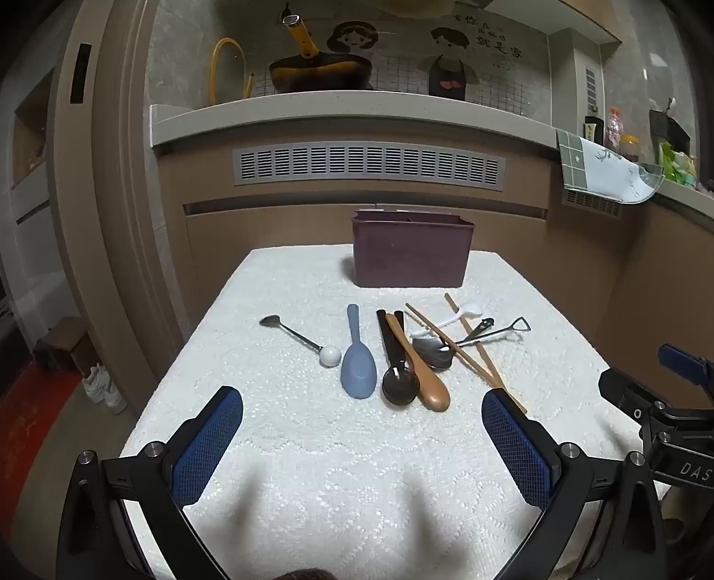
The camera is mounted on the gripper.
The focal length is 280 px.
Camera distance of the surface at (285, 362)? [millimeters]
I'd say 282 millimeters.
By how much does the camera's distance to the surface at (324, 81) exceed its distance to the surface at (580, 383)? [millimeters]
Roughly 364 millimeters farther from the camera.
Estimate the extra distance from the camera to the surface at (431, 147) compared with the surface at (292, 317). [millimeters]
I'd say 163 millimeters.
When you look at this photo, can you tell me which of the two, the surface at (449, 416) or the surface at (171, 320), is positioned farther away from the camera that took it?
That's the surface at (171, 320).
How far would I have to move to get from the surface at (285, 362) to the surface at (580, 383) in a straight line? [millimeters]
The distance is about 333 millimeters.
